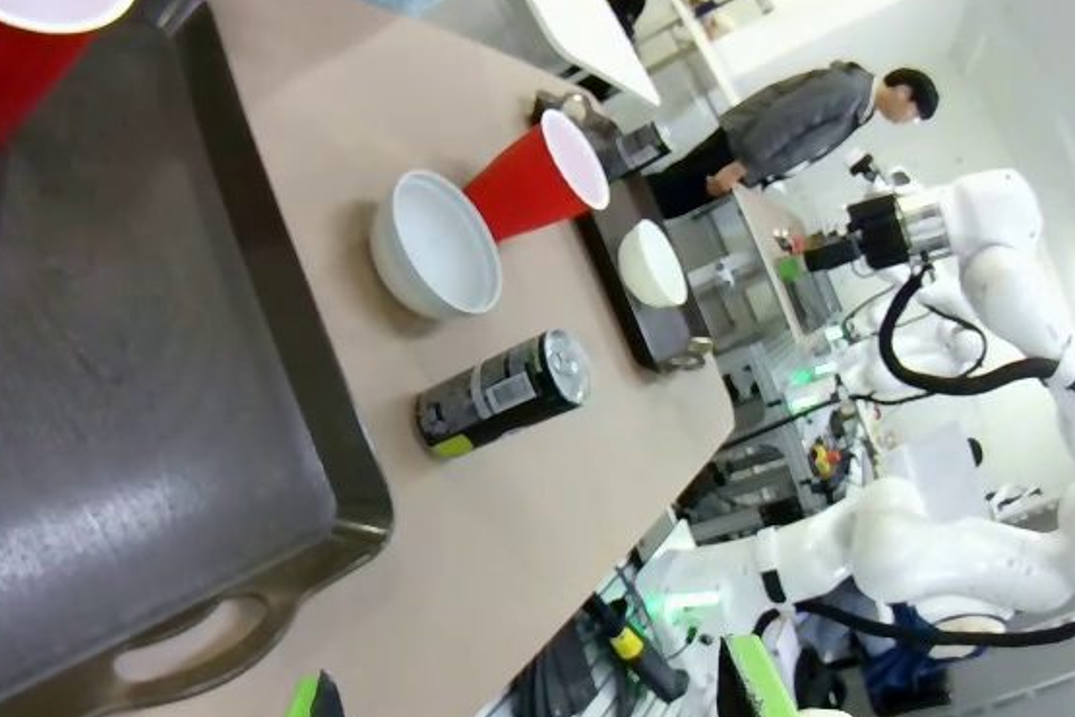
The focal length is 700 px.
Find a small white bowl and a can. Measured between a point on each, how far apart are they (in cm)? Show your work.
Small white bowl: pixel (438, 229), depth ~ 53.6 cm
Can: pixel (533, 380), depth ~ 41.6 cm
Offset in the image plane ~ 13.9 cm
Depth offset = 53.6 - 41.6 = 12.0 cm
Straight-line distance = sqrt(offset in the image plane**2 + depth offset**2) = sqrt(13.9**2 + 12.0**2) = 18.4 cm
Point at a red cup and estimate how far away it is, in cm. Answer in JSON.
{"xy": [547, 177], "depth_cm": 54.8}
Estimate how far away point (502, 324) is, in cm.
62.9
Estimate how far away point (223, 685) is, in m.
0.305
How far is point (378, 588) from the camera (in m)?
0.413
